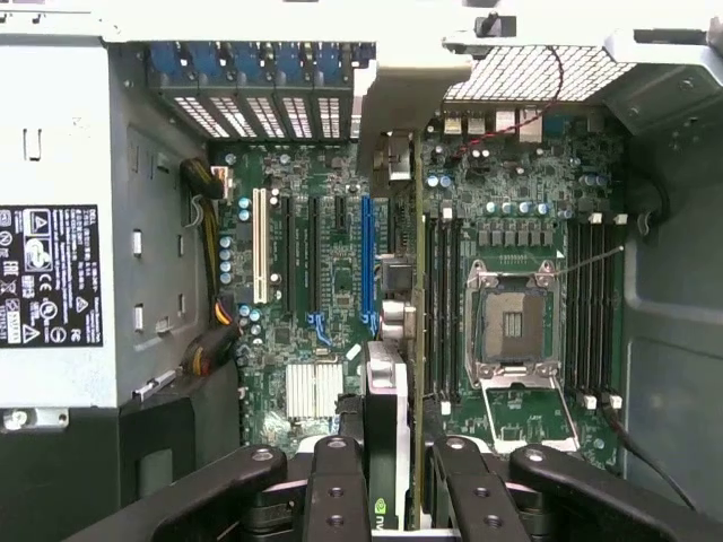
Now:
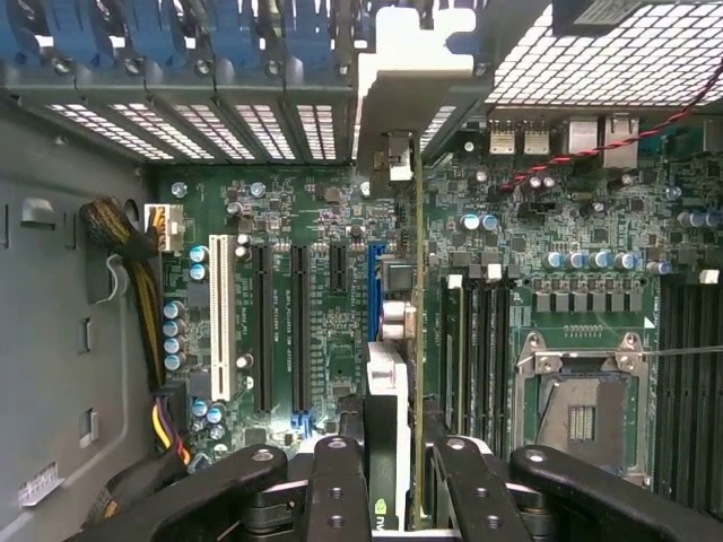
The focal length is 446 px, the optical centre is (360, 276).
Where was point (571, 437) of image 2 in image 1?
[505, 335]
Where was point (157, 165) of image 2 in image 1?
[216, 142]
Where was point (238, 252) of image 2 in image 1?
[272, 201]
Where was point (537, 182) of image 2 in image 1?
[477, 153]
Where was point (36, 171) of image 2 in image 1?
[163, 137]
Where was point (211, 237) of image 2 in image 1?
[254, 190]
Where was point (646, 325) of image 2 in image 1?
[558, 256]
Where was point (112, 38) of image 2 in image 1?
[221, 61]
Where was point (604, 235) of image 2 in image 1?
[527, 192]
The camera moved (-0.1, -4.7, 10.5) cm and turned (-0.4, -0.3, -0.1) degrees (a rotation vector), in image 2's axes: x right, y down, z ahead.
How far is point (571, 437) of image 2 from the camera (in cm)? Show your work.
Same point in image 1: (505, 335)
Lens distortion: small
With the camera's turn undone = (505, 335) rotated by (0.4, 0.3, 0.1) degrees = (507, 332)
Parallax in y = 332 - 437 = -105 px
Pixels from centre = 332 - 276 = 56 px
Depth = (focal length * move down - pixels from centre * move ahead) / parallax = (446 * (-4.7) - 56 * 10.5) / (-105) = (-2096.2 - 588) / (-105) = -2684.2 / (-105) = 25.6 cm
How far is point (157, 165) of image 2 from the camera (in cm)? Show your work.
Same point in image 1: (216, 142)
Lens distortion: small
With the camera's turn undone = (216, 142) rotated by (0.4, 0.3, 0.1) degrees = (219, 139)
Parallax in x = 219 - 157 = 62 px
Pixels from centre = 219 - 360 = -141 px
Depth = (focal length * move right - pixels from centre * move ahead) / parallax = (446 * (-0.1) - (-141) * 10.5) / 62 = (-44.6 - (-1480.5)) / 62 = 1435.9 / 62 = 23.2 cm
